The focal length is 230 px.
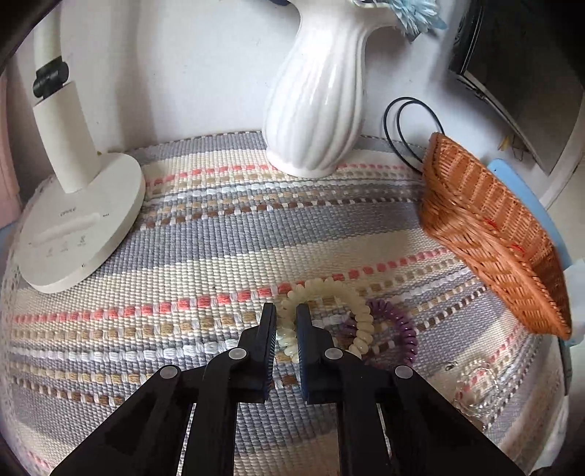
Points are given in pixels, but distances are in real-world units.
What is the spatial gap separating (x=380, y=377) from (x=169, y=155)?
0.25 meters

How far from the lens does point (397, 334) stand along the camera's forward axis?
0.13 metres

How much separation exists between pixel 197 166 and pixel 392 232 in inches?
7.54

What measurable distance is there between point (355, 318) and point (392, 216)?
0.12m

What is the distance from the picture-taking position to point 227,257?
148 millimetres

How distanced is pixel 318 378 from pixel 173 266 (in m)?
0.11

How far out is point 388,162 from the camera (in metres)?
0.26

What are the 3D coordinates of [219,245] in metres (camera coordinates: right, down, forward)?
(-0.047, -0.003, 0.152)

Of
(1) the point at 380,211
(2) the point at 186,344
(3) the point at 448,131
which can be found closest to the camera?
(2) the point at 186,344

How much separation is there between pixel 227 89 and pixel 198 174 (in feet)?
0.36

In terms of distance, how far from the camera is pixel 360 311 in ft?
0.43

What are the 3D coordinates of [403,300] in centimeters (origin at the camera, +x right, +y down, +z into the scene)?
(8.7, 3.7, 15.0)

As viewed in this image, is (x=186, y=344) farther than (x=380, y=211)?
No

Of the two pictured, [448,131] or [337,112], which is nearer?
[337,112]

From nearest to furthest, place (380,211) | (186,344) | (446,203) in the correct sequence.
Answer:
(186,344) → (446,203) → (380,211)

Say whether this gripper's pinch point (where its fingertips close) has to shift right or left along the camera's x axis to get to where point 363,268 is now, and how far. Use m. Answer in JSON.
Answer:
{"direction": "right", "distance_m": 0.056}

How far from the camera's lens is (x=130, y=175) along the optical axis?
6.16 inches

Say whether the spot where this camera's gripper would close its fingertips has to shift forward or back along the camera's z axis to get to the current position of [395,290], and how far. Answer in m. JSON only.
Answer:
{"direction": "forward", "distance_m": 0.023}

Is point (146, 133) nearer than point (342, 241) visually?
No

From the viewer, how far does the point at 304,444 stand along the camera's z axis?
0.09 m

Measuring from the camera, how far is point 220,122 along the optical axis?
0.23 meters

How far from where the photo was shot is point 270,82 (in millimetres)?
200

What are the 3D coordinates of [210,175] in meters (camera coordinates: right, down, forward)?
(-0.070, -0.068, 0.189)

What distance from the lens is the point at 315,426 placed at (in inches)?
3.77

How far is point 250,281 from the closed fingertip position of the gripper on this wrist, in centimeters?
3.0

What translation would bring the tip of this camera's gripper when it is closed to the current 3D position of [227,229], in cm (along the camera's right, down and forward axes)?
(-4.3, -5.0, 3.0)
